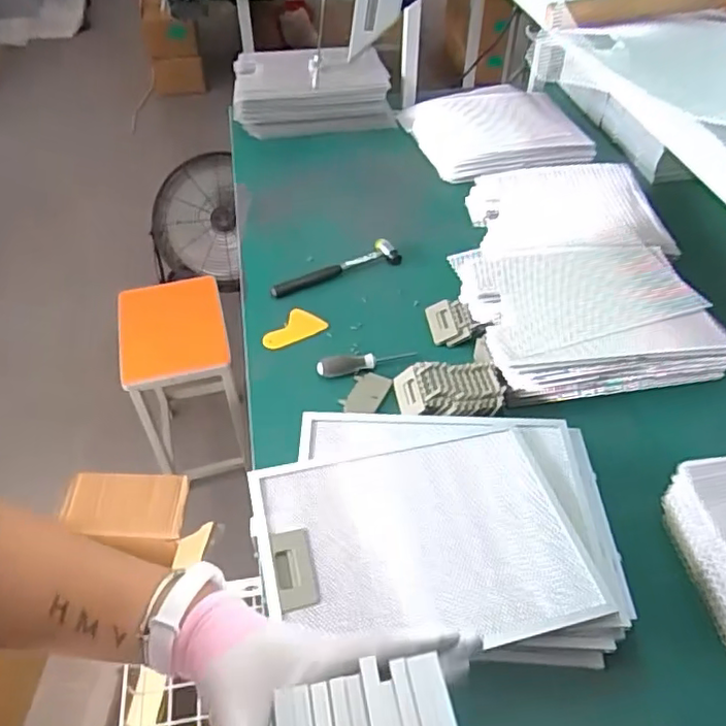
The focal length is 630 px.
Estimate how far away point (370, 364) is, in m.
0.960
